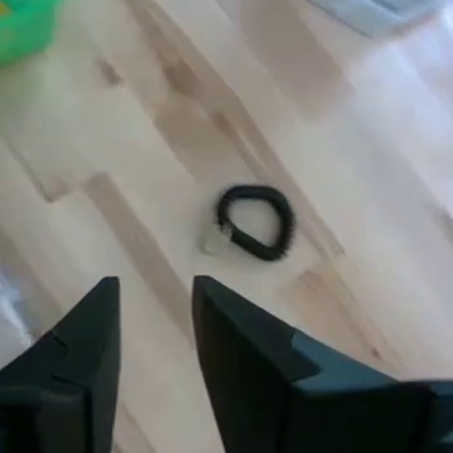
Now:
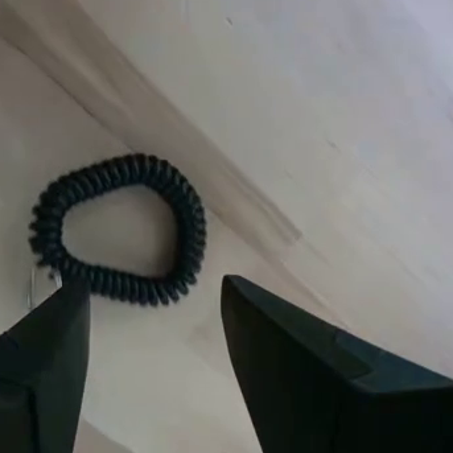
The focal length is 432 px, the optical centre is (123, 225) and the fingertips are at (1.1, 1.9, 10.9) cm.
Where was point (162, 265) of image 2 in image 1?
[273, 241]
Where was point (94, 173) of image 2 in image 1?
[248, 186]
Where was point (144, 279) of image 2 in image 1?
[264, 246]
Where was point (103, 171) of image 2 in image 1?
[252, 186]
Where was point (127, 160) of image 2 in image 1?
[260, 188]
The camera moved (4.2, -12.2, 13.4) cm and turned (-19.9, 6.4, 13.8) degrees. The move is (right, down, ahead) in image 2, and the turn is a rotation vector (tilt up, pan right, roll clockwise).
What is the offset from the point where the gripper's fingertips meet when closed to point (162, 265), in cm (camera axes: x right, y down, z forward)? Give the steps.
Match in image 1: (273, 241)
Lens distortion: small
With the camera's turn undone = (273, 241) rotated by (19.9, -6.4, -13.8) degrees = (209, 57)
Parallax in y = 57 - 265 = -208 px
Pixels from centre = 57 - 225 = -168 px
Depth = (focal length * move down - pixels from centre * move ahead) / parallax = (432 * (-12.2) - (-168) * 13.4) / (-208) = (-5270.4 - (-2251.2)) / (-208) = -3019.2 / (-208) = 14.5 cm
Right of the camera = (x - centre x) * depth / focal length = (162 - 123) * 14.5 / 432 = 1.3 cm
Down from the camera = (y - centre y) * depth / focal length = (265 - 225) * 14.5 / 432 = 1.3 cm
Offset = (right, down, depth) - fingertips = (1.3, 1.3, 14.5) - (1.1, 1.9, 10.9) = (0.2, -0.6, 3.6) cm
If I closed now, would that point be between the fingertips? no
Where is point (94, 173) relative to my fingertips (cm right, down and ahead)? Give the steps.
Match in image 1: (248, 186)
Lens distortion: small
With the camera's turn undone = (248, 186) rotated by (19.9, -6.4, -13.8) degrees = (175, 1)
Parallax in y = 1 - 173 = -172 px
Pixels from centre = 1 - 225 = -224 px
Depth = (focal length * move down - pixels from centre * move ahead) / parallax = (432 * (-12.2) - (-224) * 13.4) / (-172) = (-5270.4 - (-3001.6)) / (-172) = -2268.8 / (-172) = 13.2 cm
Right of the camera = (x - centre x) * depth / focal length = (94 - 123) * 13.2 / 432 = -0.9 cm
Down from the camera = (y - centre y) * depth / focal length = (173 - 225) * 13.2 / 432 = -1.6 cm
Offset = (right, down, depth) - fingertips = (-0.9, -1.6, 13.2) - (1.1, 1.9, 10.9) = (-2.0, -3.5, 2.3) cm
If I closed now, would that point be between the fingertips? no
